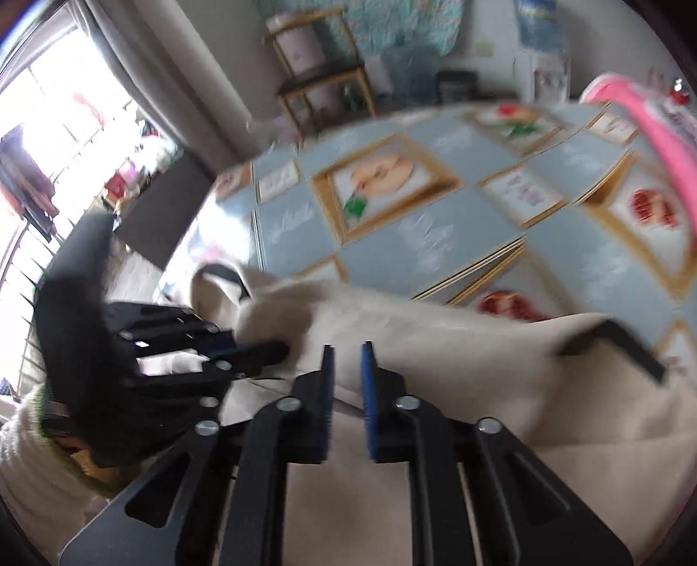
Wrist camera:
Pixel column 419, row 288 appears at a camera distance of 18.5 cm.
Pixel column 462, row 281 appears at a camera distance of 17.6 cm.
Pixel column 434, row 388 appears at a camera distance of 12.3 cm.
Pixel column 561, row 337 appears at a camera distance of 10.7 cm.
